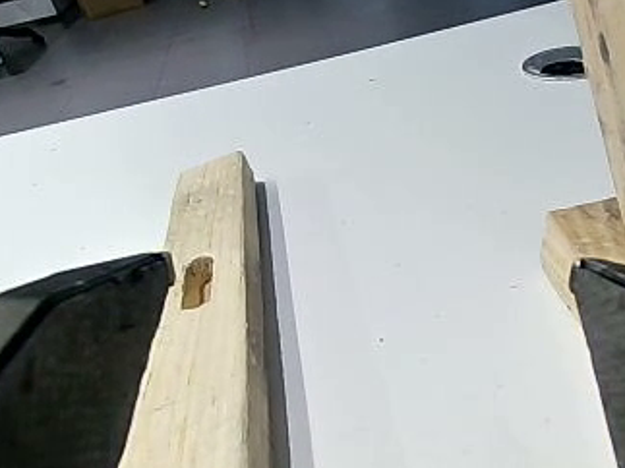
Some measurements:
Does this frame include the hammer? no
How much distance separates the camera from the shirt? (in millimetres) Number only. no shirt in view
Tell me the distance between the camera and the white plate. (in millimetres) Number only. no white plate visible
Would you say the slotted leg sits under 100 millimeters away from the camera? no
